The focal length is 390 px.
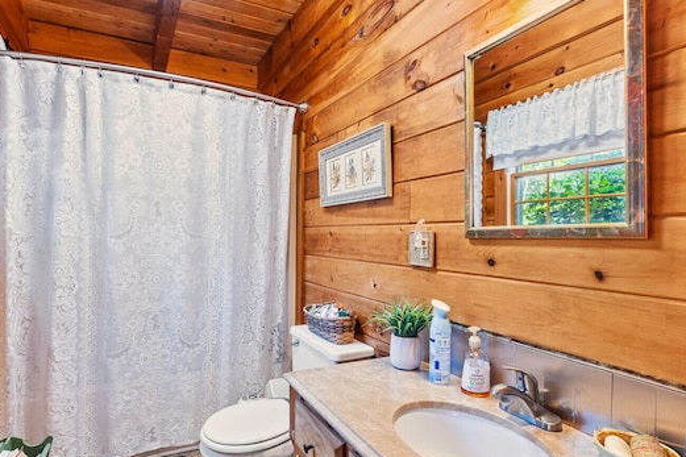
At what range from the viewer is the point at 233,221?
216 centimetres

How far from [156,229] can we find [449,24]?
5.33ft

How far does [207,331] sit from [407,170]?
1.40 meters

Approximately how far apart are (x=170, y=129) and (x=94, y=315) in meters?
1.02

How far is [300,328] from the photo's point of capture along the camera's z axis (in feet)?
6.14

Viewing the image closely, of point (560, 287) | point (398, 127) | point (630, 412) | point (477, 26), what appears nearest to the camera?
point (630, 412)

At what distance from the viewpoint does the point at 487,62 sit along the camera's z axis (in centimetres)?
116

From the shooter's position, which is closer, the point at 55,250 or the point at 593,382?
the point at 593,382

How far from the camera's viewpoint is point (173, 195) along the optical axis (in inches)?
79.5

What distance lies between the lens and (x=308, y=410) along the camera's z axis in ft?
3.53

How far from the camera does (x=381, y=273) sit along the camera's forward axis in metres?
1.62

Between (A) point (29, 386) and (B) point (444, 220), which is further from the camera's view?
(A) point (29, 386)

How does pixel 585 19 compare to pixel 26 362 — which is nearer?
pixel 585 19

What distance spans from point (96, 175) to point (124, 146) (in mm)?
197

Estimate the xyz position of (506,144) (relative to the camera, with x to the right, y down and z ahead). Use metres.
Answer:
(0.45, -0.23, 1.11)

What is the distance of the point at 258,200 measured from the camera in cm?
223

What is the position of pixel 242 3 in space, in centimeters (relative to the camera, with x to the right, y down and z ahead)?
(-58, -129, 227)

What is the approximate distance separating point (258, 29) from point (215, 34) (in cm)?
29

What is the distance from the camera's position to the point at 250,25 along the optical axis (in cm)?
250

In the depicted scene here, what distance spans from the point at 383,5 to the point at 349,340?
1.39 m

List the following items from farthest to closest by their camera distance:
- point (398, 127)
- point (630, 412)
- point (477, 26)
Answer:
point (398, 127), point (477, 26), point (630, 412)

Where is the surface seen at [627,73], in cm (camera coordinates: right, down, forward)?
(58, -31, 83)

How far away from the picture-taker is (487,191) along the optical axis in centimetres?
114
